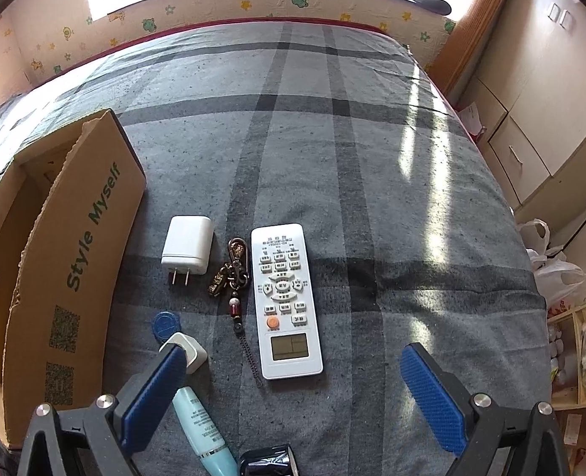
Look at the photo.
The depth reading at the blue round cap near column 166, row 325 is 21 cm.
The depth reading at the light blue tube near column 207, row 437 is 15 cm.
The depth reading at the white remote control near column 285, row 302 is 21 cm.
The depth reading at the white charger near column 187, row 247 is 23 cm.
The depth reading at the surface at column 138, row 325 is 20 cm.
